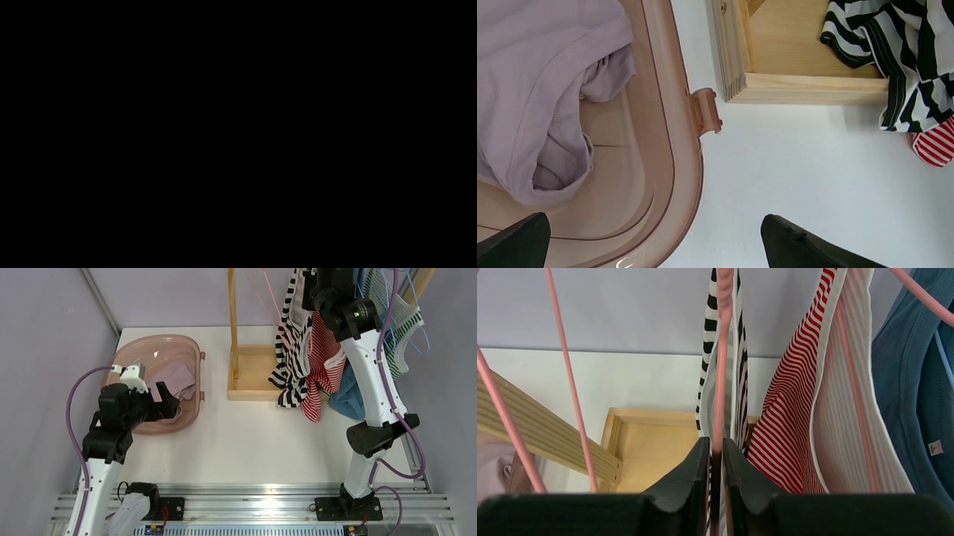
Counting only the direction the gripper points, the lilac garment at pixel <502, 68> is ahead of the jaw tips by 17.9 cm.
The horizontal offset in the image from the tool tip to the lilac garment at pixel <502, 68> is 13.2 cm left.
